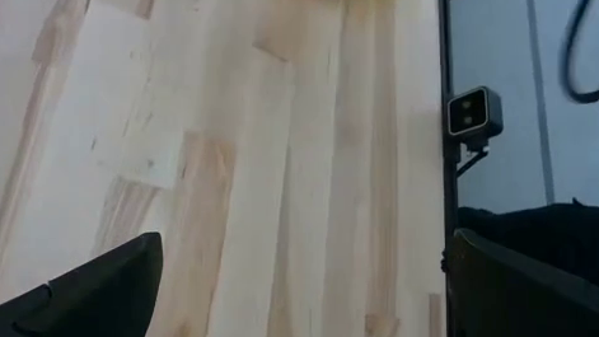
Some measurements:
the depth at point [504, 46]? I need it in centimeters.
220.7 cm
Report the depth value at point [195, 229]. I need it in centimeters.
29.1 cm
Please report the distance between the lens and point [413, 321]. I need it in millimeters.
376 mm
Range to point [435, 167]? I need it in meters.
0.443 m
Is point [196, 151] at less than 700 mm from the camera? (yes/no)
yes
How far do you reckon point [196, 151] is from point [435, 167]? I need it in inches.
10.2 in
